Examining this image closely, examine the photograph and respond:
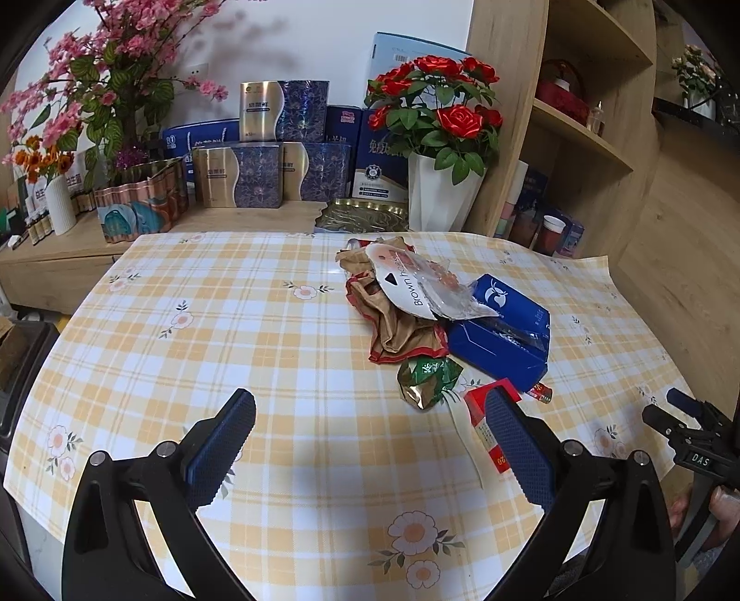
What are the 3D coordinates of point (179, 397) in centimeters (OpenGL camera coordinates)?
(-18.5, -8.9, -22.5)

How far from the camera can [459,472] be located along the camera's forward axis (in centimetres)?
21.4

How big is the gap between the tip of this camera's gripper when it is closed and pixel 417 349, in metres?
0.16

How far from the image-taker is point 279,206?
0.67 m

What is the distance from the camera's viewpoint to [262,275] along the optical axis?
39.1cm

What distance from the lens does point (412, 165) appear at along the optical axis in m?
0.55

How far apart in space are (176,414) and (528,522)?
0.34m

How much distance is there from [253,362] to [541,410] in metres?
0.33

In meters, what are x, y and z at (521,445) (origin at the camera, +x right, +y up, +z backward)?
(0.050, -0.045, -0.075)

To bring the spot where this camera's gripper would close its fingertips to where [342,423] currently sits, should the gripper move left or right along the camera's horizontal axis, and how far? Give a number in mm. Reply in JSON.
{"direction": "left", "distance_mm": 23}

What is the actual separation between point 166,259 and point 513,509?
0.58m

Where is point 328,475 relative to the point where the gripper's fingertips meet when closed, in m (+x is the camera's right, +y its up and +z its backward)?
(-0.032, -0.102, -0.071)

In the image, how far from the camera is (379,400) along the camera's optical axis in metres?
0.27

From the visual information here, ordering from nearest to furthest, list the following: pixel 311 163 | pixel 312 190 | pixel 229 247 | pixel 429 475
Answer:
pixel 429 475 < pixel 229 247 < pixel 311 163 < pixel 312 190

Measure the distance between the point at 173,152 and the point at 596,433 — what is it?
111.1 cm

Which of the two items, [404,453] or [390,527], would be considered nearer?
[390,527]

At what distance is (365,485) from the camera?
0.20 metres

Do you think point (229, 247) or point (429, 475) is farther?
point (229, 247)

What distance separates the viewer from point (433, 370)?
0.26 meters

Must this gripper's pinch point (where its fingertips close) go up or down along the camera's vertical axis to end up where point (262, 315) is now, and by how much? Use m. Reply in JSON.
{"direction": "up", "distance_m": 0.024}

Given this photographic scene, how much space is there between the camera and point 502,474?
0.21 m

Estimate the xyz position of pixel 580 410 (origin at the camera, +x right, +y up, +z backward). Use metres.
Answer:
(0.273, -0.132, -0.274)

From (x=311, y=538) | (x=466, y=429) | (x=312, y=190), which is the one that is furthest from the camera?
(x=312, y=190)

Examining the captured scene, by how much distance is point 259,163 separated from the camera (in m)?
0.58

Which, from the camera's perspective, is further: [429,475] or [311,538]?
[429,475]

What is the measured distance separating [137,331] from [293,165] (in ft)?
1.79

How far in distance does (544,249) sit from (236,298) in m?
0.75
